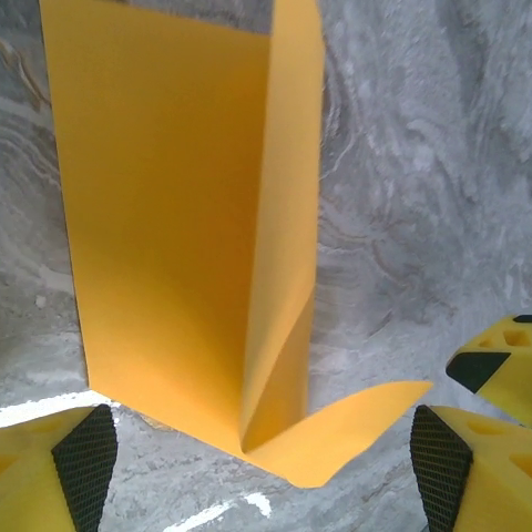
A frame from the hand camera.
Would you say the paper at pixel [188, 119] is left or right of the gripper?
left
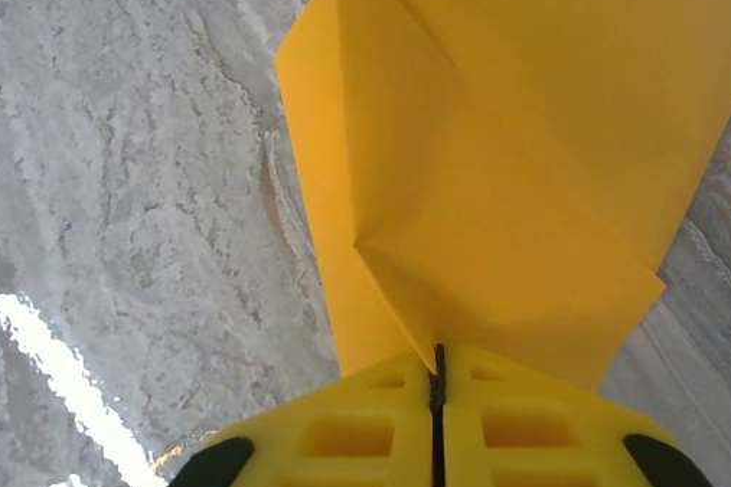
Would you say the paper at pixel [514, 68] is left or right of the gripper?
right
